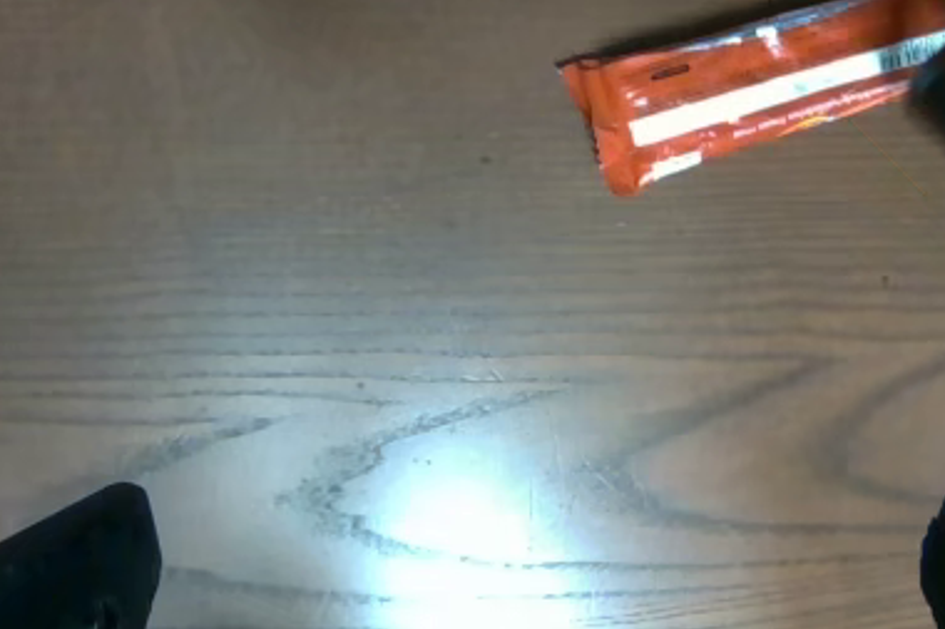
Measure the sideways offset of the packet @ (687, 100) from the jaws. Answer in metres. 0.058 metres right
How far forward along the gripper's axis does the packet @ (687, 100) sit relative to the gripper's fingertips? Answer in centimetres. 22.8 centimetres
